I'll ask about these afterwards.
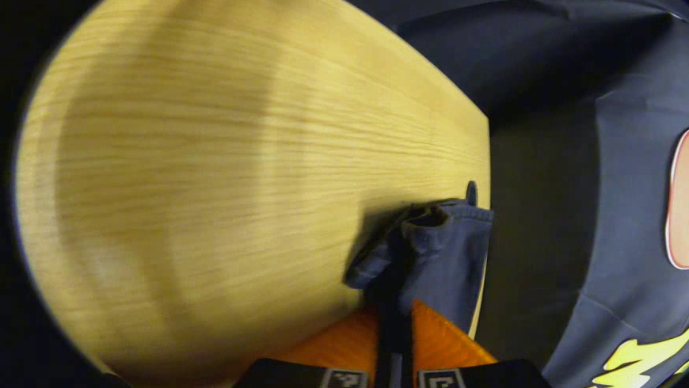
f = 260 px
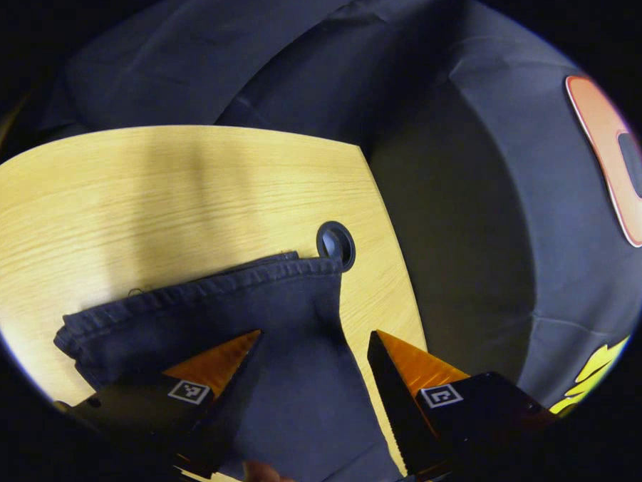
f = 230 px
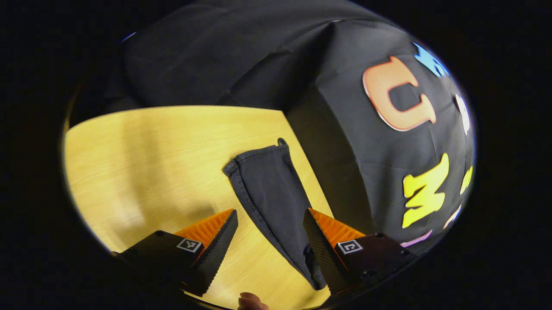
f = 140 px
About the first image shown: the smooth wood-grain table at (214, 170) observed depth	7.3 centimeters
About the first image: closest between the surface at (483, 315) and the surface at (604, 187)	the surface at (604, 187)
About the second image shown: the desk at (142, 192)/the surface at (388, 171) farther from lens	the surface at (388, 171)
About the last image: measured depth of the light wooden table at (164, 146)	15.3 centimeters
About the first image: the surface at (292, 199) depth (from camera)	9.7 centimeters
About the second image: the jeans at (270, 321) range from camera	14.7 centimeters
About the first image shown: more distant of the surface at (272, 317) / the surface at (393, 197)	the surface at (393, 197)
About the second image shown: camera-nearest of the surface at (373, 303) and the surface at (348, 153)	the surface at (373, 303)
